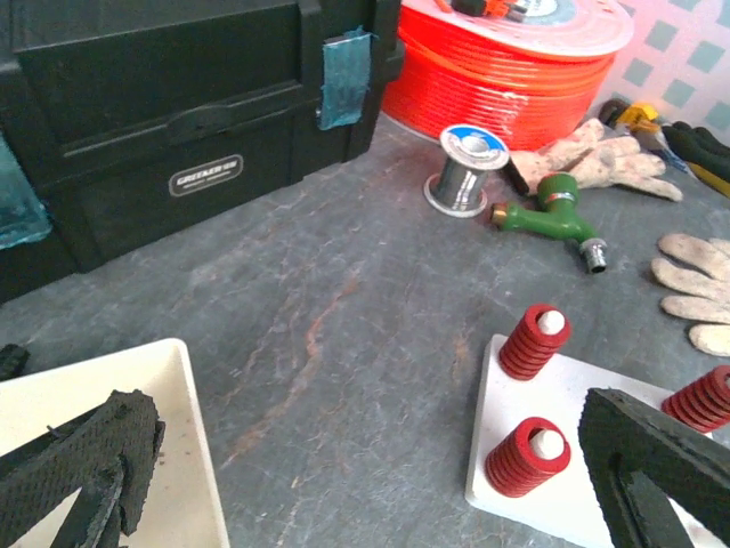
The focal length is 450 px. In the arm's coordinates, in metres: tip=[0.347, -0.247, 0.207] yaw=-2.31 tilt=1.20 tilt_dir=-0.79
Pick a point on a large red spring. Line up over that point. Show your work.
Large red spring: at (541, 331)
Where the gripper would land: below the image
Gap right in the image ≈ 0.121 m
Gap up in the image ≈ 0.130 m
Image right, in the arm's axes = (cos(yaw), sin(yaw)) = (cos(-2.31), sin(-2.31)) = (-0.674, -0.739)
Image up, in the arm's axes = (-sin(yaw), cos(yaw)) = (0.739, -0.674)
Move = gap right · image right + gap up · image up = 0.121 · (-0.674, -0.739) + 0.130 · (0.739, -0.674) = (0.015, -0.177) m
New position = tip + move = (0.347, -0.247) + (0.015, -0.177) = (0.362, -0.424) m
Length of the move = √(0.015² + (-0.177)²) = 0.178 m
Lined up to begin with (within 0.02 m)? 0.178 ≥ 0.02, so no
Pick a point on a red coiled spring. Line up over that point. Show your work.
Red coiled spring: at (516, 468)
Where the gripper would land: below the image
Gap right in the image ≈ 0.096 m
Gap up in the image ≈ 0.050 m
Image right, in the arm's axes = (cos(yaw), sin(yaw)) = (cos(-2.31), sin(-2.31)) = (-0.674, -0.739)
Image up, in the arm's axes = (-sin(yaw), cos(yaw)) = (0.739, -0.674)
Move = gap right · image right + gap up · image up = 0.096 · (-0.674, -0.739) + 0.050 · (0.739, -0.674) = (-0.028, -0.105) m
New position = tip + move = (0.347, -0.247) + (-0.028, -0.105) = (0.319, -0.352) m
Length of the move = √((-0.028)² + (-0.105)²) = 0.109 m
Lined up to begin with (within 0.02 m)? 0.109 ≥ 0.02, so no
